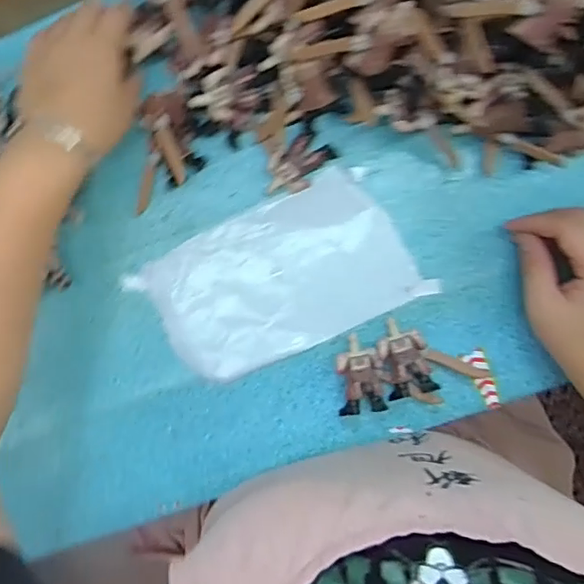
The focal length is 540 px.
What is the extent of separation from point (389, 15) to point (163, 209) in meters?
0.215

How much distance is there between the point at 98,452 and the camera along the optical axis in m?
0.438

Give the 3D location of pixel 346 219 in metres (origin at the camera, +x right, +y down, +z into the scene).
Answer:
(0.039, -0.059, 0.436)

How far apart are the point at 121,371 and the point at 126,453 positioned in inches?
2.66

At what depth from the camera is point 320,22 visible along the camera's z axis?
36.8cm

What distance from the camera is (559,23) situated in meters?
0.364

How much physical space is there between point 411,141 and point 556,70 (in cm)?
10.5

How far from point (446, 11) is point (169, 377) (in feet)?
1.099

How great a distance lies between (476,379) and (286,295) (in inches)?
6.19

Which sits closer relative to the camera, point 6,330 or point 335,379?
point 6,330

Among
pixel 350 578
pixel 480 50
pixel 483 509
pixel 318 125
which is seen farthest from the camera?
pixel 318 125

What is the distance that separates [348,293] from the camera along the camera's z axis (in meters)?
0.439

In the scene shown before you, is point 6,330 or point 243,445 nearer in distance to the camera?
point 6,330

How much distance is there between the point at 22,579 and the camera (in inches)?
10.66

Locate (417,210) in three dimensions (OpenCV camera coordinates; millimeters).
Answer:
(93, -65, 438)

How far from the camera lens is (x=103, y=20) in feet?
1.151

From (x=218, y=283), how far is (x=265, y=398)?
9.9cm

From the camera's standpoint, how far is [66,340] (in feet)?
1.404

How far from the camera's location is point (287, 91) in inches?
15.47

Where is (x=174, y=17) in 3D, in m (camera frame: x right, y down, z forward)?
(-0.089, -0.205, 0.380)

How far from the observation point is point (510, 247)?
44.1 centimetres

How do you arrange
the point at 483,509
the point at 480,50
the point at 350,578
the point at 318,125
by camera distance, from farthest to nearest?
the point at 318,125 → the point at 480,50 → the point at 483,509 → the point at 350,578

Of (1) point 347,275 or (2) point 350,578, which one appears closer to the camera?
(2) point 350,578
